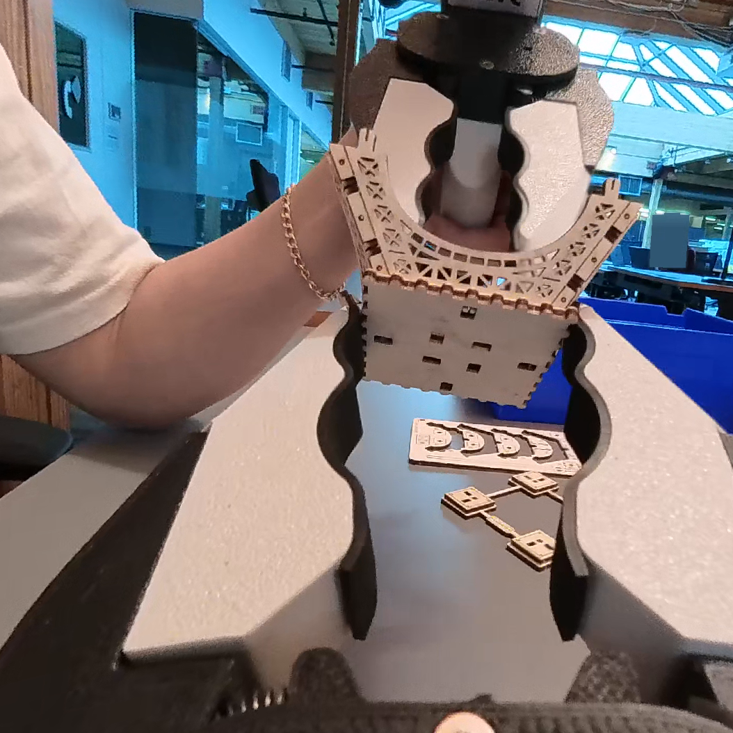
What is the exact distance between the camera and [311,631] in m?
0.072

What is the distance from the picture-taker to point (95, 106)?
16.422 ft

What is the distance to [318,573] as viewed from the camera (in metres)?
0.071

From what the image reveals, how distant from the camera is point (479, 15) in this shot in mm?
226

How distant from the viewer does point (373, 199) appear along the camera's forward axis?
119mm

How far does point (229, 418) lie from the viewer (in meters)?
0.099

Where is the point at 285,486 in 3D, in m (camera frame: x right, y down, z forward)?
(-0.010, 0.017, 0.084)

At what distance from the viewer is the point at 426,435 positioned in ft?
1.465

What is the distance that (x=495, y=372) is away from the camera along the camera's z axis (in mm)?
135

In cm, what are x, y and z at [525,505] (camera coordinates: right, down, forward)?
(10.4, 8.9, 34.2)

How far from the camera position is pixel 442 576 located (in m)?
0.271
